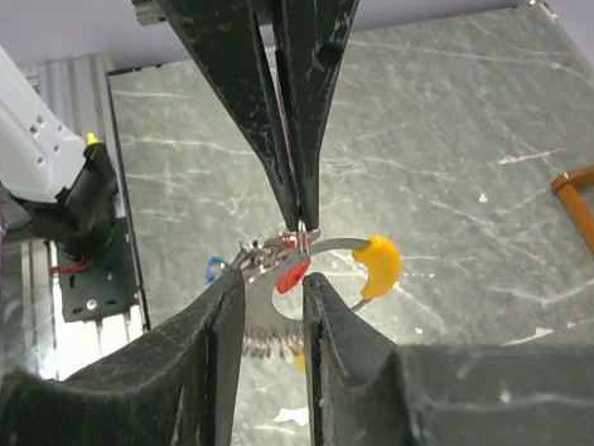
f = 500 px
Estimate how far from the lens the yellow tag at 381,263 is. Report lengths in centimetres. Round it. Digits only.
24
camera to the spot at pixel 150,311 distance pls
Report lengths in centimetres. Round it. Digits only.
54
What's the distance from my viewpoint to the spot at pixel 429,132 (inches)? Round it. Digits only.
27
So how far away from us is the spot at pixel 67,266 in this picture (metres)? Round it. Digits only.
0.55
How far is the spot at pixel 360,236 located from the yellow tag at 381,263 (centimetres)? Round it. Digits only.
36
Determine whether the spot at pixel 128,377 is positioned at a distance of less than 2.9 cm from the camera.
No
